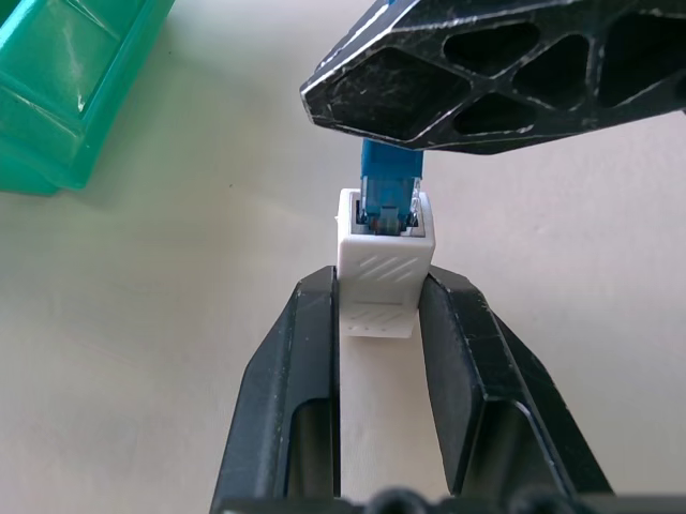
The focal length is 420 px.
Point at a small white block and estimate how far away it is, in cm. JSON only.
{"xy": [382, 272], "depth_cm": 9.0}
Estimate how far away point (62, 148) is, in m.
0.11
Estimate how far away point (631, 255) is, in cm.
12.6
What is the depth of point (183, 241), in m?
0.13
